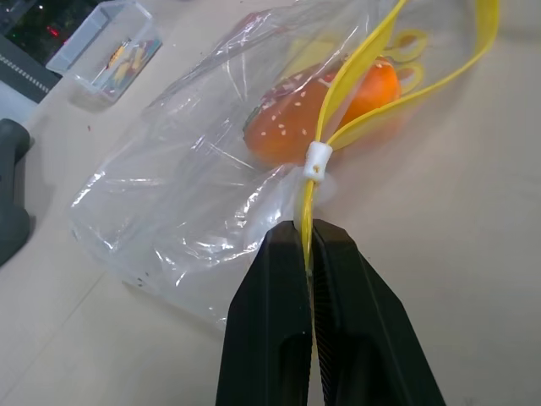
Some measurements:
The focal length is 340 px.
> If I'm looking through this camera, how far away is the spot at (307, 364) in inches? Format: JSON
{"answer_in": 2.5}
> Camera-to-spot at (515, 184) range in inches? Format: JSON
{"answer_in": 4.4}
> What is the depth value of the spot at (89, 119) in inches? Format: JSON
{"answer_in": 14.3}
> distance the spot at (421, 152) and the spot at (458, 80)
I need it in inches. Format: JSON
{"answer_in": 1.5}
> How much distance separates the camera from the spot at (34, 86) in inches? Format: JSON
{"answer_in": 24.9}
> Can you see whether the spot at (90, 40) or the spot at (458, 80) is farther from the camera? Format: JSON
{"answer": "spot at (90, 40)"}
